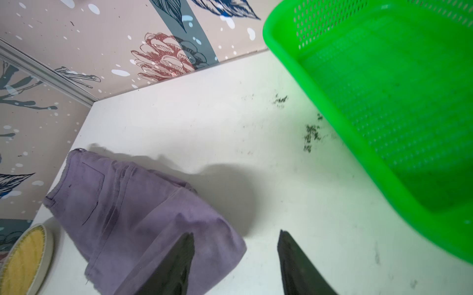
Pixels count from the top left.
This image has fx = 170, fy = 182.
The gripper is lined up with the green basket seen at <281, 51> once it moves 64mm to the right and 96mm up.
